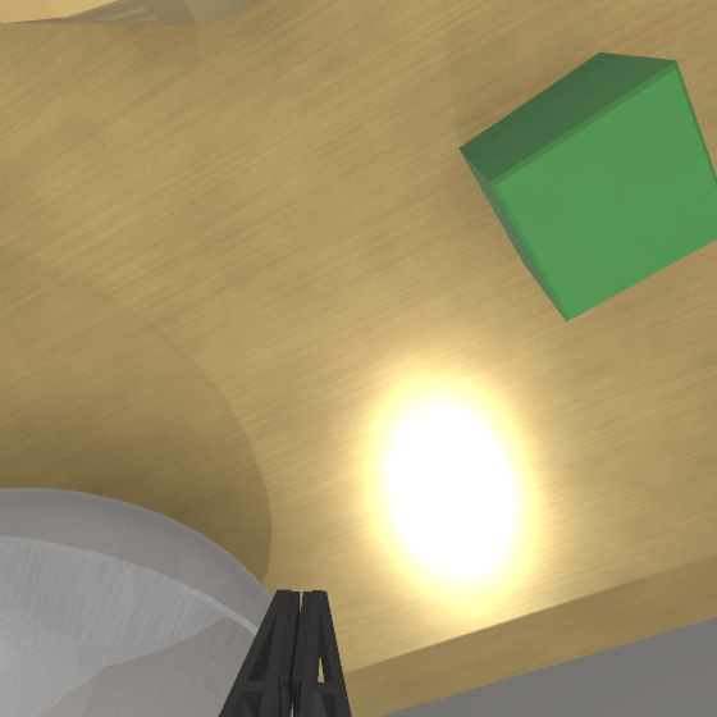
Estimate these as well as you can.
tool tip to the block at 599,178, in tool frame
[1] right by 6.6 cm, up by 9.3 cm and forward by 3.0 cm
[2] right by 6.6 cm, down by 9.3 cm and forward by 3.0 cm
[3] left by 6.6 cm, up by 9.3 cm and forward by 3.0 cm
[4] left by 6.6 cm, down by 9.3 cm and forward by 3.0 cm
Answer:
1
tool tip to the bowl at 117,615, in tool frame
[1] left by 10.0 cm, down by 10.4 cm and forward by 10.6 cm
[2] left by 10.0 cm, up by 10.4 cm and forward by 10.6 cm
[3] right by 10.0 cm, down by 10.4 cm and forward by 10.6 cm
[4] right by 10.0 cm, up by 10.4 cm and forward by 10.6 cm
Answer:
1
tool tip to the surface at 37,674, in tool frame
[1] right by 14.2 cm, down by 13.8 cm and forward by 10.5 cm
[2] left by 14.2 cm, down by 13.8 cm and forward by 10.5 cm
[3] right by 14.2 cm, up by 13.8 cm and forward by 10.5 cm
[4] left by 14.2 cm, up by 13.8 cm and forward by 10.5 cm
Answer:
2
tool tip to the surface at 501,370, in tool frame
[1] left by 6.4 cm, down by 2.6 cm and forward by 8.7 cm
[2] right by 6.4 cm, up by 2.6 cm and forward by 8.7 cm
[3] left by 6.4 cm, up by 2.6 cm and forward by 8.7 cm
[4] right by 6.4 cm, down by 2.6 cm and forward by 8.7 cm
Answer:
2
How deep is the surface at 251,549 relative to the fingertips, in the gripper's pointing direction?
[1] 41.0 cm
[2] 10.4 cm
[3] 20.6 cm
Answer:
2
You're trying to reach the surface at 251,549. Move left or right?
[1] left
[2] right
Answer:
1
